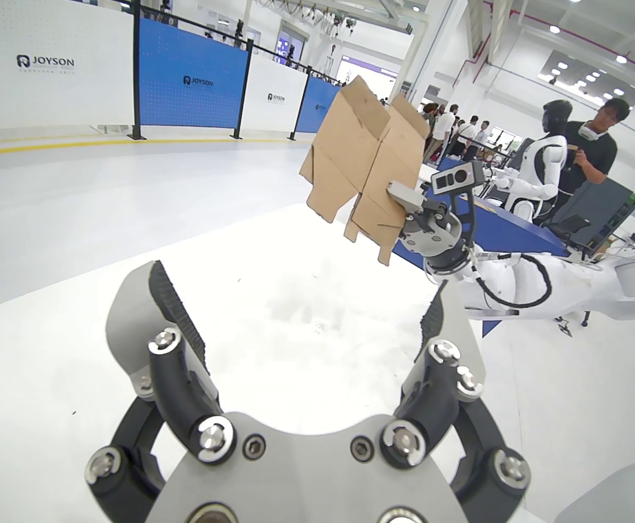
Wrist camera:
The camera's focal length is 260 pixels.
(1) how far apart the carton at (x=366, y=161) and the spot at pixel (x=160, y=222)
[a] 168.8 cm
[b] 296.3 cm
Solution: a
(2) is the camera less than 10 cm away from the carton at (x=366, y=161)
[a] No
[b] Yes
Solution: a
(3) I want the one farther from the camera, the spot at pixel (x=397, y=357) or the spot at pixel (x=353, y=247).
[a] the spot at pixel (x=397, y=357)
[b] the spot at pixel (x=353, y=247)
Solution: b
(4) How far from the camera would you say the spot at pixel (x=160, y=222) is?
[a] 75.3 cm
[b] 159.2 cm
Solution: b
